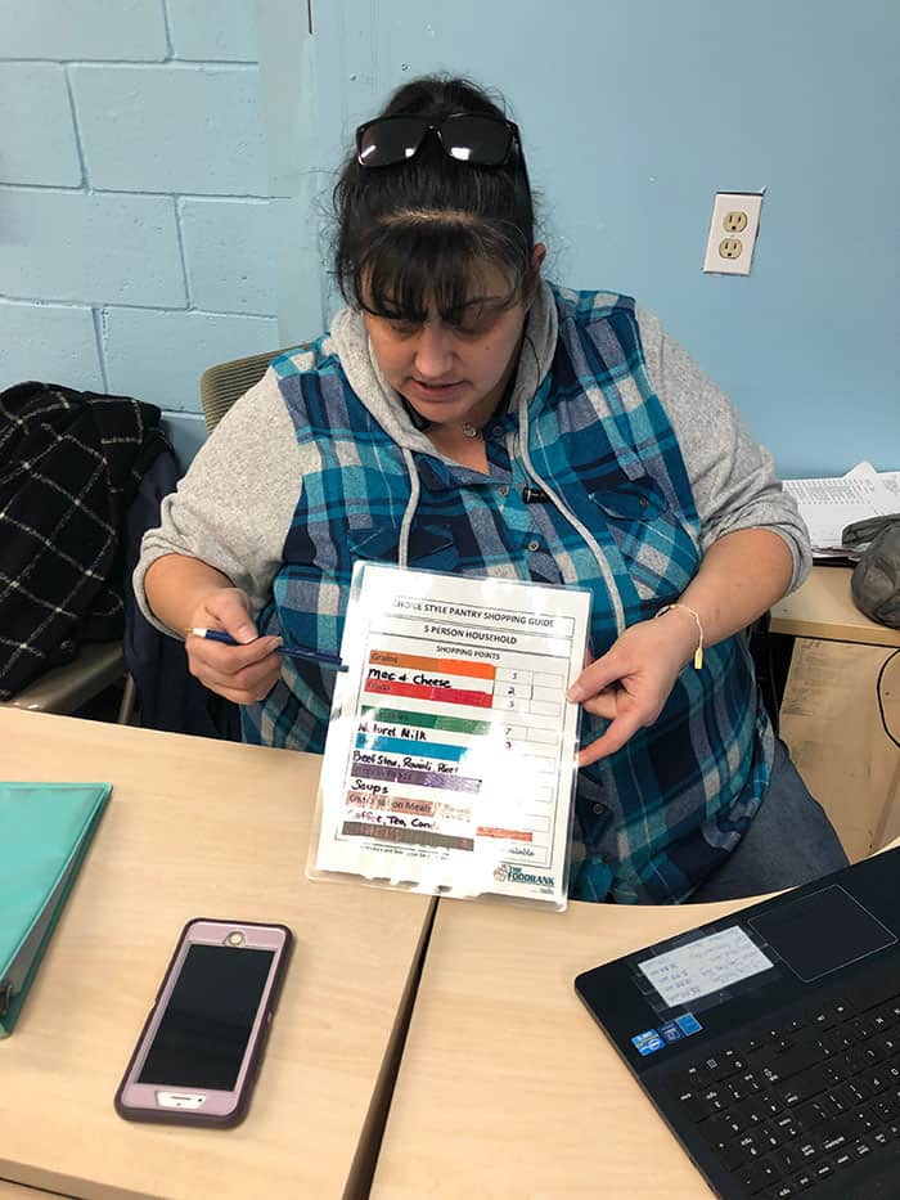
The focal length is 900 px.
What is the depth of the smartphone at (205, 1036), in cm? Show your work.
Edges: (234, 920), (176, 1125)
Actual size across the view ≈ 15.7 cm
Apparent size = sqrt((234 - 176)^2 + (1125 - 920)^2) = 213 px
Distance = focal length * actual size / apparent size = 900 * 15.7 / 213 = 66.3 cm
